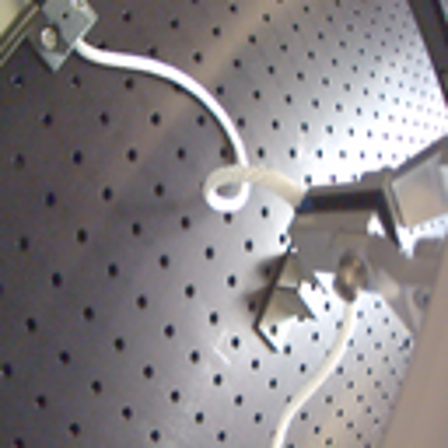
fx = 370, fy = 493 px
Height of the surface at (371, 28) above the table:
0 millimetres.
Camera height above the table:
216 millimetres.
